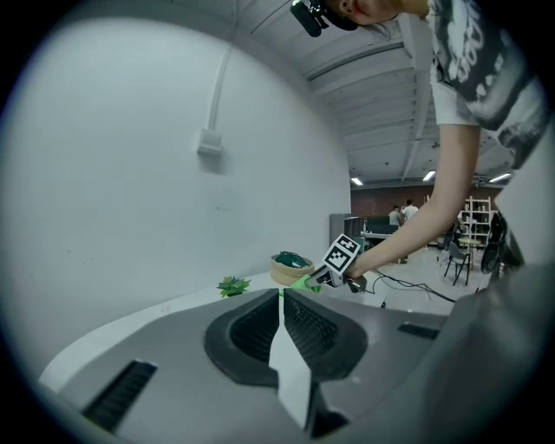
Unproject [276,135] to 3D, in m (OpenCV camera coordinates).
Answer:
(-0.012, -0.529, 0.712)

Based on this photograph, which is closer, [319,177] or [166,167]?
[166,167]

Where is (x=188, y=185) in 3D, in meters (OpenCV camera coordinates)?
(-0.327, -0.136, 0.414)

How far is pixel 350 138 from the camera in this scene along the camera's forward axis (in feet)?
7.14

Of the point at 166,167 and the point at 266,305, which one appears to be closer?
the point at 266,305

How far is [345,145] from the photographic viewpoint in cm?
175.7

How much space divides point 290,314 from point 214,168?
1.821 feet

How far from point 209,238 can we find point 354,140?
3111mm

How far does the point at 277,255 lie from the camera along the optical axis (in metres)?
0.61

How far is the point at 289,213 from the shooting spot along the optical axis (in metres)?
0.81

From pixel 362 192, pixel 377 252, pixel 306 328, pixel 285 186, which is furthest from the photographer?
pixel 362 192

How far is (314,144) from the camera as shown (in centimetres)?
103.2

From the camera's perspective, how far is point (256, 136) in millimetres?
611

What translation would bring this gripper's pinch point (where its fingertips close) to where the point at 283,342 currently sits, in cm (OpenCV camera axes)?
(0.4, 23.0, 13.1)

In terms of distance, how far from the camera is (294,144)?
837mm

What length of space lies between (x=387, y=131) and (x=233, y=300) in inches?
124.75

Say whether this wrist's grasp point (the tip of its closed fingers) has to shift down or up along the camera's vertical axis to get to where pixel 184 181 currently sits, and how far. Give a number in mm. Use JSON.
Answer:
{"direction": "up", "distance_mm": 200}

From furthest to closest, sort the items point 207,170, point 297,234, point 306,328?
point 297,234 → point 207,170 → point 306,328

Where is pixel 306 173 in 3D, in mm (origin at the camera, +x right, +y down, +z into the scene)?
(215, -373, 942)

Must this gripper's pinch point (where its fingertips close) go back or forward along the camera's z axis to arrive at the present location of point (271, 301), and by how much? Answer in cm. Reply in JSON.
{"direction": "back", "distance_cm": 2.1}

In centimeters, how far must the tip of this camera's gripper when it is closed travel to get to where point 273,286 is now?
44.4

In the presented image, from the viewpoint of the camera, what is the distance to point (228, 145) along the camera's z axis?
1.677 ft

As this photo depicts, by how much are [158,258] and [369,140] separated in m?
3.44

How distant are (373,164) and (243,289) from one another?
458.8cm

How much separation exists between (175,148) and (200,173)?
0.435ft

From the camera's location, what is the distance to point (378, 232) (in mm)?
2852
